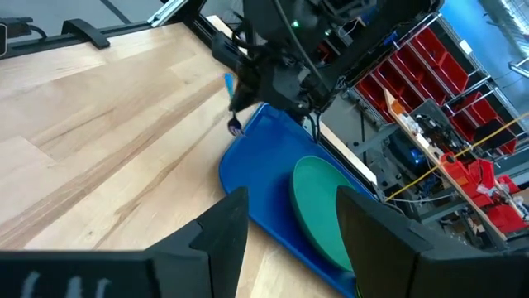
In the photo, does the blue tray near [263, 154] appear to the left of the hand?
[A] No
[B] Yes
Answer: [B]
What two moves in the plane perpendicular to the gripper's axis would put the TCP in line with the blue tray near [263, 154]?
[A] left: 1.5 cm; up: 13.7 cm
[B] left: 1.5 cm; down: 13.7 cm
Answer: [B]
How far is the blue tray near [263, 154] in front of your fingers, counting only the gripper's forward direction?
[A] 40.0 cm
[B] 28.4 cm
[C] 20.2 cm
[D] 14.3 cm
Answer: [A]
